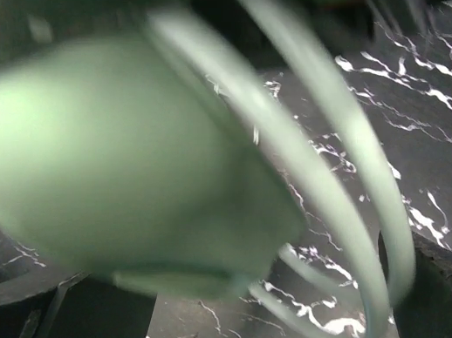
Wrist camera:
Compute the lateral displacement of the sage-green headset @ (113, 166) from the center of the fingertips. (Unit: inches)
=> left by 1.1
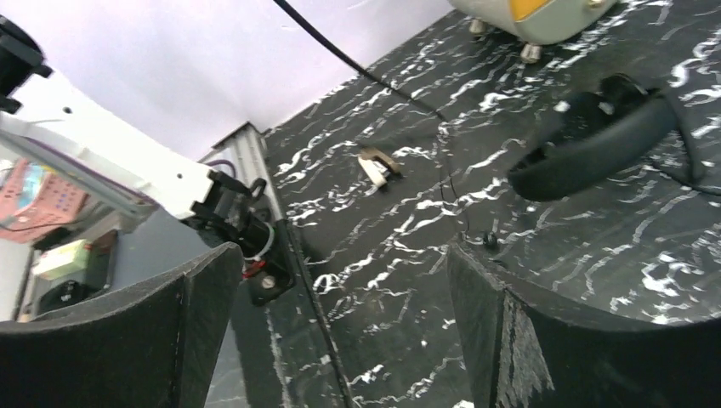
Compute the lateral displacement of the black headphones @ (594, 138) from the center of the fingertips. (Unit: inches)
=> right by 7.9
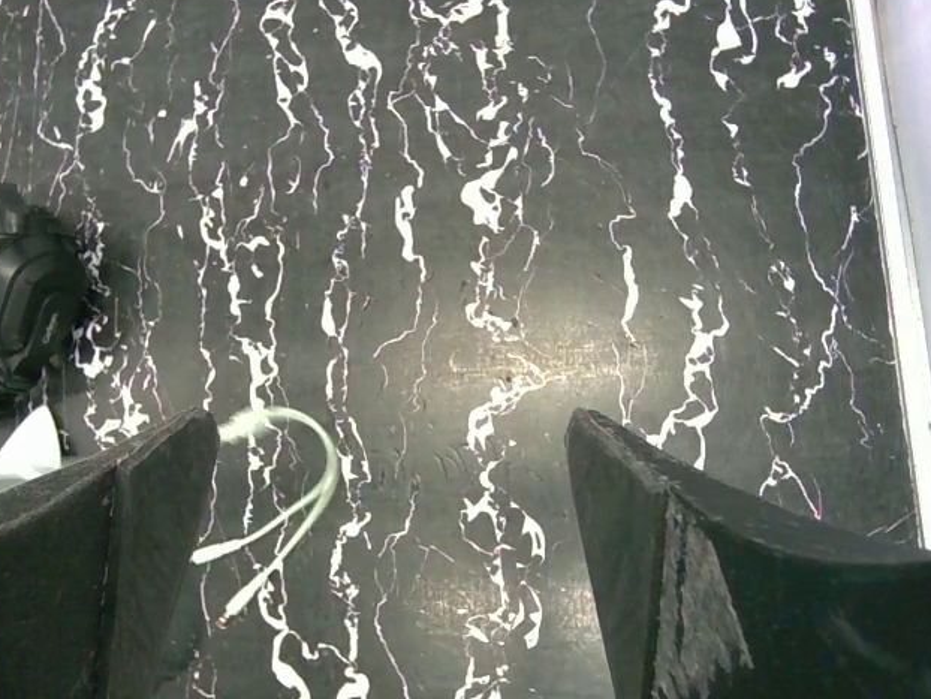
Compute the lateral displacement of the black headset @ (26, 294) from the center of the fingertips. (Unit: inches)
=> left by 9.7
